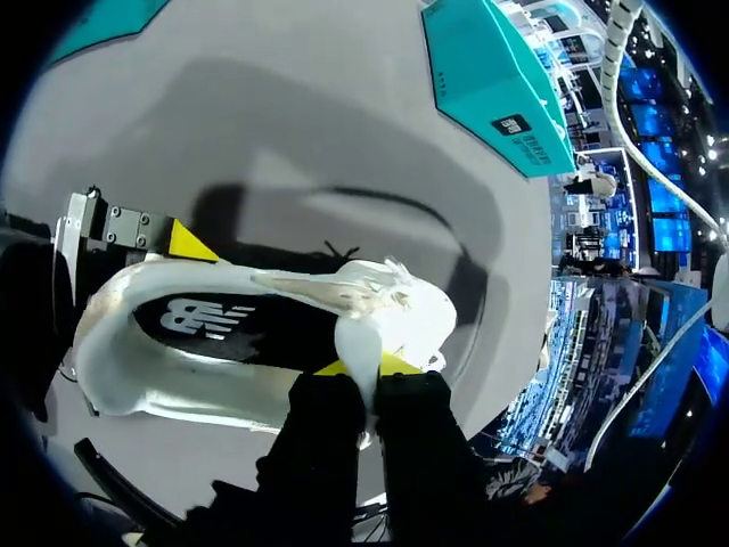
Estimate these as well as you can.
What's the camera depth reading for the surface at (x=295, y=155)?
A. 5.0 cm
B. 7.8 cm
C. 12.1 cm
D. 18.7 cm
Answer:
D.
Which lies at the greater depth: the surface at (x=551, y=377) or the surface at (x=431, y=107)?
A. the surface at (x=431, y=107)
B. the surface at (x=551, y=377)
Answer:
B.
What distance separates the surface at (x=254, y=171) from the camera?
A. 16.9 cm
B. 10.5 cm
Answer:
A.
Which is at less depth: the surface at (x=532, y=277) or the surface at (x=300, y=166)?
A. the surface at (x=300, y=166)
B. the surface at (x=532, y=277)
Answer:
A.
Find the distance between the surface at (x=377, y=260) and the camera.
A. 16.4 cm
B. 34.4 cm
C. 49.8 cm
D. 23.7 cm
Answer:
D.
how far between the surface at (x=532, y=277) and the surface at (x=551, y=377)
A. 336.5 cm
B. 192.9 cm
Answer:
B.
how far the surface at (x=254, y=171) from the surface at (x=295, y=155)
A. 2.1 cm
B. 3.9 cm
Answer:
B.
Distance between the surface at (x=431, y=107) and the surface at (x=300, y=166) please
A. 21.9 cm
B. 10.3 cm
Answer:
A.
